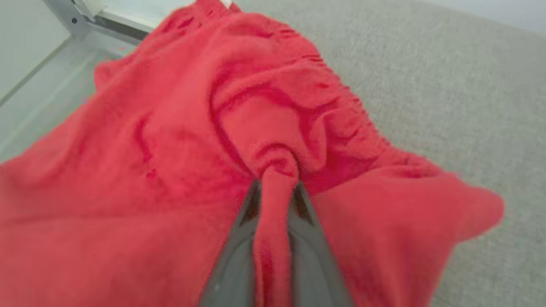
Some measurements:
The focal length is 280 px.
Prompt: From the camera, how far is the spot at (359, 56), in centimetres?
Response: 18.4 centimetres.

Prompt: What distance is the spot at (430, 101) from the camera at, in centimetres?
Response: 15.8 centimetres or so.

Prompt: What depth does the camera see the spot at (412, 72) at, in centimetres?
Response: I'd estimate 17.2 centimetres.

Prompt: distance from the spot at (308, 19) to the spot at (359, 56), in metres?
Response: It's about 0.057 metres.

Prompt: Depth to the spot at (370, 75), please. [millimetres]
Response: The camera is 173 millimetres from the spot at (370, 75).

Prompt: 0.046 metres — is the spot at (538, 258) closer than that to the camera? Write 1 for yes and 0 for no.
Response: 0

